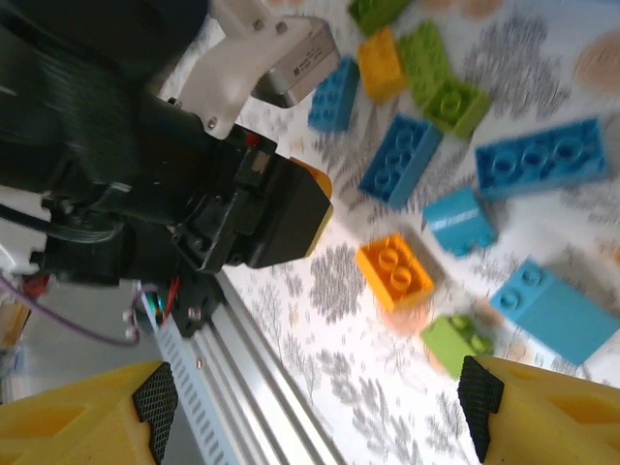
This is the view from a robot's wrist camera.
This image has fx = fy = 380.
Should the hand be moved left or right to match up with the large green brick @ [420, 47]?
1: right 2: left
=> 1: right
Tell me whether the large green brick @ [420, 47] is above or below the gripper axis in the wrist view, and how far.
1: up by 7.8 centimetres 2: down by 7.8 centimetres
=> 1: up by 7.8 centimetres
